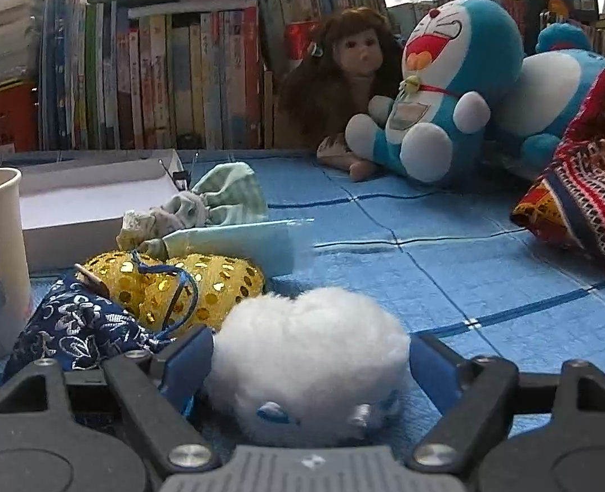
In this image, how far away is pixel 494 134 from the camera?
46.4 centimetres

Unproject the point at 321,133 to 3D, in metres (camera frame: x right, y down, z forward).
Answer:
(0.026, -0.154, 0.559)

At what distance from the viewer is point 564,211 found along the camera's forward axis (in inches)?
10.76

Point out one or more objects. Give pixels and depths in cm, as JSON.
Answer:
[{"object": "navy pouch", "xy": [78, 320], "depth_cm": 15.4}, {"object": "Doraemon plush", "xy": [444, 84], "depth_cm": 41.3}, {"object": "white fluffy plush", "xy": [308, 354], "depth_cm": 12.4}]

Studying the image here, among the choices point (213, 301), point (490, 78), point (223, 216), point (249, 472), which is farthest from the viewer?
point (490, 78)

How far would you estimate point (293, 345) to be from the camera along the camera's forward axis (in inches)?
5.00

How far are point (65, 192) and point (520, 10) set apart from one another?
82.1 centimetres

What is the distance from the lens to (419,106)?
1.396 feet

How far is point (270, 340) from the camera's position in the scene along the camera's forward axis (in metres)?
0.130

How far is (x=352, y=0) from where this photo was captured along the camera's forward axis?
2.077 feet

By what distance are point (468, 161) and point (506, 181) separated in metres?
0.106

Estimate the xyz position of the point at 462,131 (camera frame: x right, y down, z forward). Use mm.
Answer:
(159, -113, 385)

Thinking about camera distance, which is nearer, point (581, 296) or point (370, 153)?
point (581, 296)

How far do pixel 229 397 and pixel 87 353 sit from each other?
65mm

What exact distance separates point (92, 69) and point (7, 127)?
16.5cm

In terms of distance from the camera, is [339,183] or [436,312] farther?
[339,183]

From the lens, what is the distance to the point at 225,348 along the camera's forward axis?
134 millimetres

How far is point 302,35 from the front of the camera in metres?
0.586
